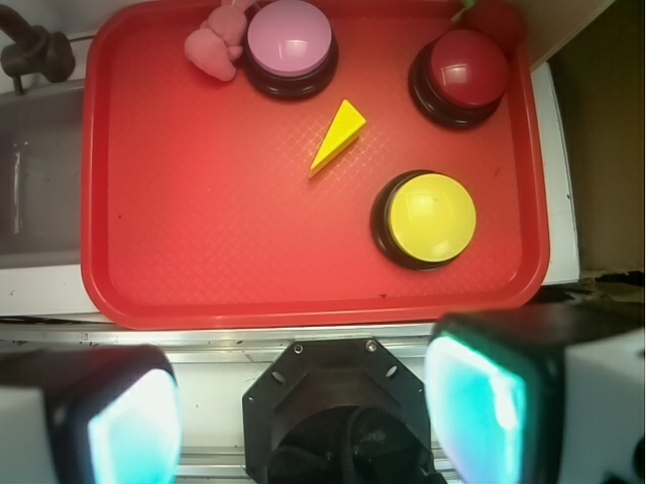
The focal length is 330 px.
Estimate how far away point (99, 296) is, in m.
0.276
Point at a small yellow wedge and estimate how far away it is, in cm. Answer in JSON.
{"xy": [338, 136], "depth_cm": 26.9}
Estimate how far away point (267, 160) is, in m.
0.298
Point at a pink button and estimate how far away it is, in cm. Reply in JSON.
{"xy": [290, 43], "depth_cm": 27.2}
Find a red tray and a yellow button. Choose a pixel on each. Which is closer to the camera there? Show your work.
Red tray: at (203, 232), depth ≈ 29.4 cm
Yellow button: at (430, 217), depth ≈ 26.3 cm
Comparison: 26.3 < 29.4
Closer to the camera: yellow button
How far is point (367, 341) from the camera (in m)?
0.274
